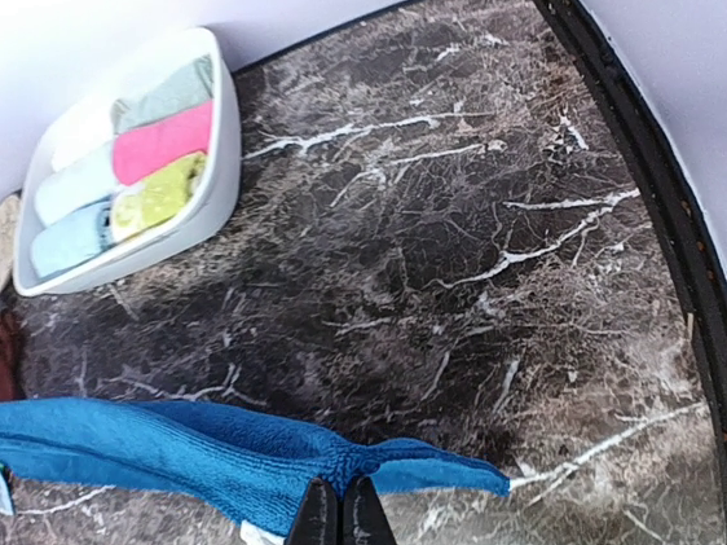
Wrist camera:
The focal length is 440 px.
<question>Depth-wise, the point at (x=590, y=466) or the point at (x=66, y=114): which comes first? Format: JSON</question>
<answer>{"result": "point at (x=590, y=466)"}</answer>
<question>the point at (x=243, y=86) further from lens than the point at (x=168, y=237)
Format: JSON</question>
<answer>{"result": true}</answer>
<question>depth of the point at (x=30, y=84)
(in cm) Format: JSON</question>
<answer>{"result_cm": 44.8}</answer>
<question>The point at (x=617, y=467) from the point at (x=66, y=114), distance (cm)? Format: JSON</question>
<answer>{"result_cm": 74.7}</answer>
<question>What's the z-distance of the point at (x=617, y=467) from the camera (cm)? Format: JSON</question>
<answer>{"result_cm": 26.7}</answer>
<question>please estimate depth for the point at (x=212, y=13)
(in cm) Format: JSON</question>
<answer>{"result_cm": 44.3}</answer>
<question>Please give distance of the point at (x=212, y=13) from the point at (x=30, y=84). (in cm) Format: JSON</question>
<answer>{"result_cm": 28.1}</answer>
